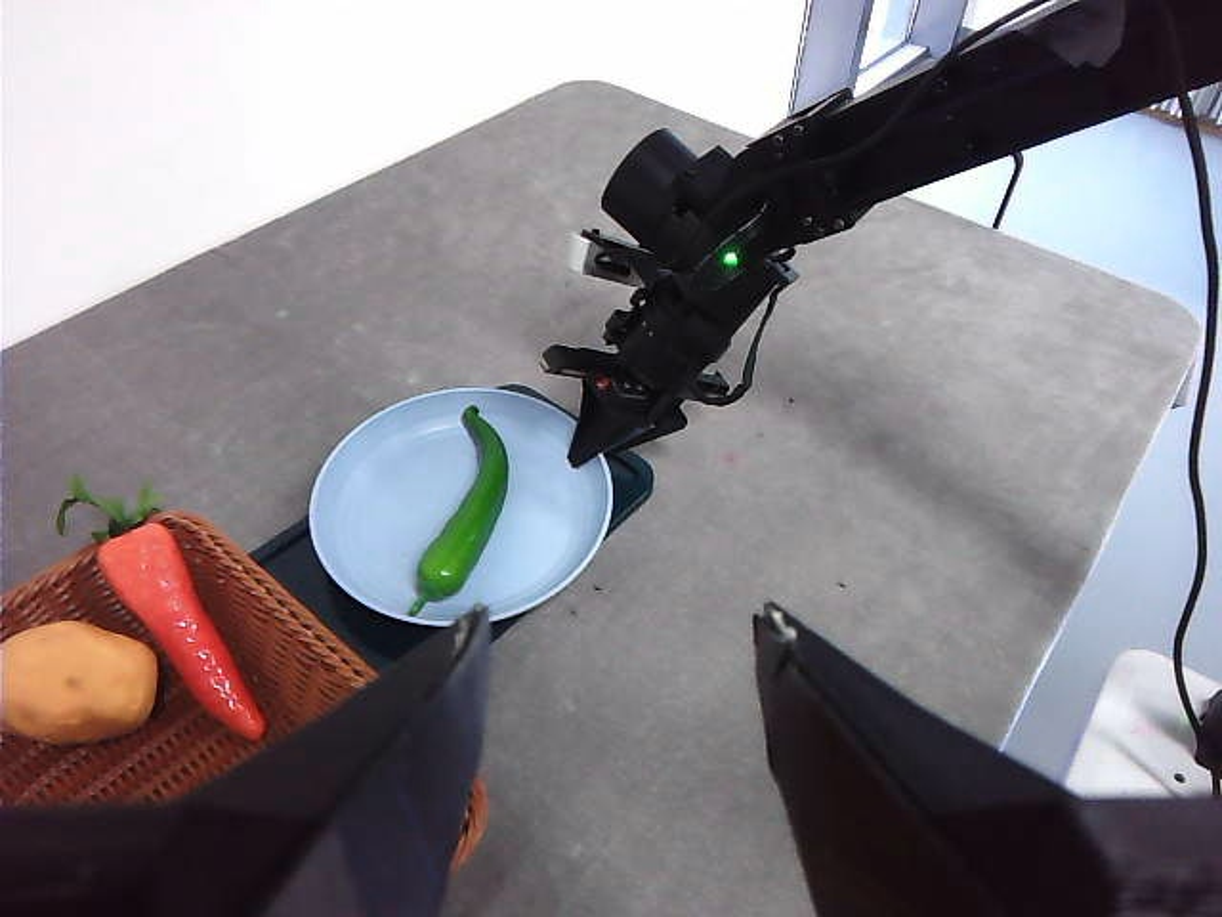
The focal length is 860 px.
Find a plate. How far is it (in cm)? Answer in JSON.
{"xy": [396, 476], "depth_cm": 62.5}
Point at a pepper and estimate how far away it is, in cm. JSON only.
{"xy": [447, 562], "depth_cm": 55.0}
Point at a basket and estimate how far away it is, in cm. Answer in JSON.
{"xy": [298, 667], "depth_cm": 47.3}
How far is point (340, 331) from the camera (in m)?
0.741
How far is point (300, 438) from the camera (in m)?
0.654
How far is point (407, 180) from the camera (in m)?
0.917
